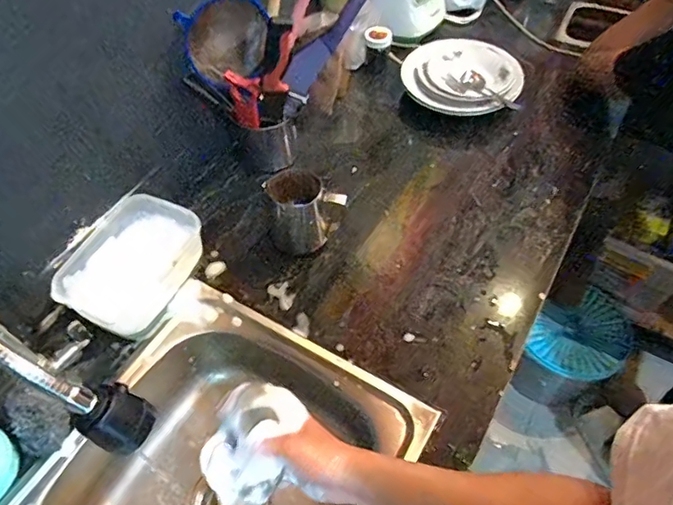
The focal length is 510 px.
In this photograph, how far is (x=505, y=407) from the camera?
1550 mm

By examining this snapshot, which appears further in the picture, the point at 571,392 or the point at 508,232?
the point at 571,392

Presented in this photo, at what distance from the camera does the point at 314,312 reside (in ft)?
2.429

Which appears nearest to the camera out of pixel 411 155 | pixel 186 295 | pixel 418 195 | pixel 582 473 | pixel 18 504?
pixel 18 504

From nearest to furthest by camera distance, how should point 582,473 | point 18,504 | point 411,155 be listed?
1. point 18,504
2. point 411,155
3. point 582,473

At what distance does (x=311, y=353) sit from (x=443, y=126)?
0.591 metres

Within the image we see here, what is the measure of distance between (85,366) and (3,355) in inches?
13.58

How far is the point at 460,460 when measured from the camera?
617mm

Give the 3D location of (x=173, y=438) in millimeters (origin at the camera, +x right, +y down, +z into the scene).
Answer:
(-242, 277, 750)

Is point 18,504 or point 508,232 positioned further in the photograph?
point 508,232

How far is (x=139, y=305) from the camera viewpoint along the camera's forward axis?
71.8cm

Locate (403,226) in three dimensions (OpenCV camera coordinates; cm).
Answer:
(10.7, -4.1, 82.7)

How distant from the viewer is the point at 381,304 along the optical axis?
2.487 ft

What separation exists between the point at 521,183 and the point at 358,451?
1.966 feet

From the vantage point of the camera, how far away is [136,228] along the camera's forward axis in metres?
0.762

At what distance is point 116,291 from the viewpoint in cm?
71.5

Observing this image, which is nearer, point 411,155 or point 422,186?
point 422,186

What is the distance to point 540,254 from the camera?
2.566ft

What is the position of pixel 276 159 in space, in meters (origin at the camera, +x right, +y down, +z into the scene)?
(-0.106, -0.163, 0.907)

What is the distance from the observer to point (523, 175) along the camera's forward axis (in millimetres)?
886

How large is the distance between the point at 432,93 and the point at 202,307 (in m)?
0.574

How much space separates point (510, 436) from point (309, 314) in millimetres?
1071

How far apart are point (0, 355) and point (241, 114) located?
558mm
